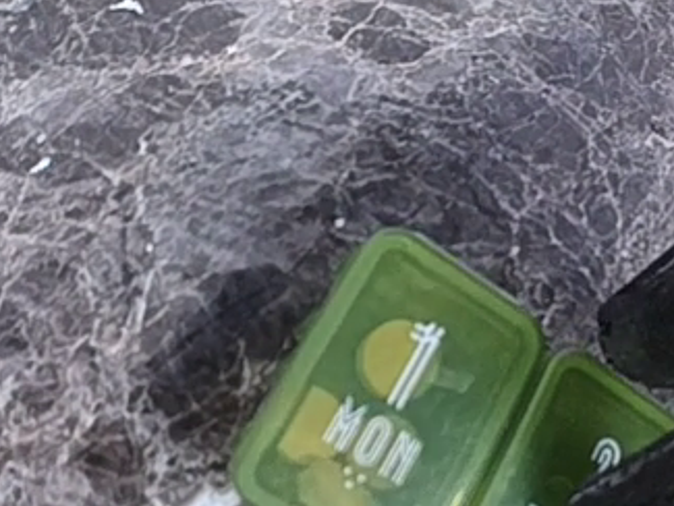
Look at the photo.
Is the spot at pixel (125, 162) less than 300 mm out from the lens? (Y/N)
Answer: Y
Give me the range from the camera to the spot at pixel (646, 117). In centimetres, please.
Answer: around 14.8 cm
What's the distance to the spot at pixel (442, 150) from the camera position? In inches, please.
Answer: around 5.1 in
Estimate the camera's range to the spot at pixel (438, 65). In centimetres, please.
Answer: around 13.6 cm
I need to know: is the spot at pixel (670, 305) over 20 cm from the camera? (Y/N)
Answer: N
